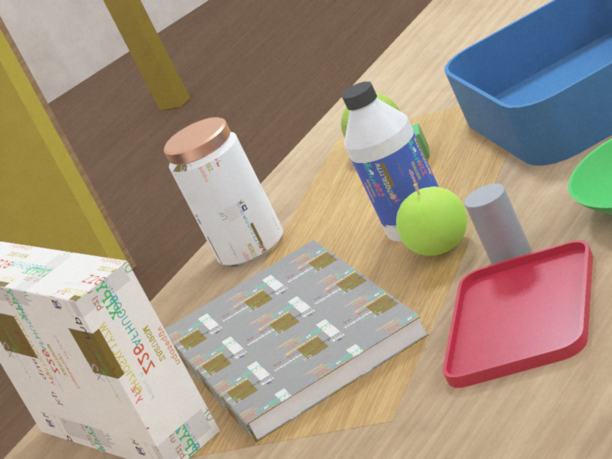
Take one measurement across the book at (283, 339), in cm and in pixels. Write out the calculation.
Physical size ≈ 17.3 cm
Opposite edges: (206, 388), (374, 283)
Size in the image = √((374 − 206)² + (388 − 283)²) = 198 px
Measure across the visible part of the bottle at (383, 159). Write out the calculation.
Physical size ≈ 6.2 cm
Opposite edges: (357, 172), (418, 144)
Size in the image = √((418 − 357)² + (172 − 144)²) = 67 px
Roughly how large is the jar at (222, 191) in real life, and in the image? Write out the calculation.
Physical size ≈ 14.8 cm
Opposite edges: (189, 125), (256, 259)
Size in the image = √((256 − 189)² + (259 − 125)²) = 150 px
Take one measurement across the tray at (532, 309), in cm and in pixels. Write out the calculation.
Physical size ≈ 12.0 cm
Opposite edges: (449, 333), (590, 294)
Size in the image = √((590 − 449)² + (333 − 294)²) = 146 px
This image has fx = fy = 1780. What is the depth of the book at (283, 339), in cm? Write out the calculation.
Distance = focal length × physical size ÷ size in the image = 1780 × 17.3 ÷ 198 = 155.5 cm
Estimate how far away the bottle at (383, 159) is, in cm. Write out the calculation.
Distance = focal length × physical size ÷ size in the image = 1780 × 6.2 ÷ 67 = 164.7 cm
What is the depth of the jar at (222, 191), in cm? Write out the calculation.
Distance = focal length × physical size ÷ size in the image = 1780 × 14.8 ÷ 150 = 175.6 cm
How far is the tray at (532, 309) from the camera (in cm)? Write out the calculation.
Distance = focal length × physical size ÷ size in the image = 1780 × 12.0 ÷ 146 = 146.3 cm
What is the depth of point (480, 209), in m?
1.51
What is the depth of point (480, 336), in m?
1.44
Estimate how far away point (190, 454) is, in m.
1.48
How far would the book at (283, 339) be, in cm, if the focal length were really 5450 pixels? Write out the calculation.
Distance = focal length × physical size ÷ size in the image = 5450 × 17.3 ÷ 198 = 476.2 cm
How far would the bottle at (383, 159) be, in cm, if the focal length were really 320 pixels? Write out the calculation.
Distance = focal length × physical size ÷ size in the image = 320 × 6.2 ÷ 67 = 29.6 cm
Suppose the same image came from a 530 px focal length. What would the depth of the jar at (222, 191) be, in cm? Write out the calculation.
Distance = focal length × physical size ÷ size in the image = 530 × 14.8 ÷ 150 = 52.3 cm
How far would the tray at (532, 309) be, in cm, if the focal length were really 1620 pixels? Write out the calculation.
Distance = focal length × physical size ÷ size in the image = 1620 × 12.0 ÷ 146 = 133.2 cm
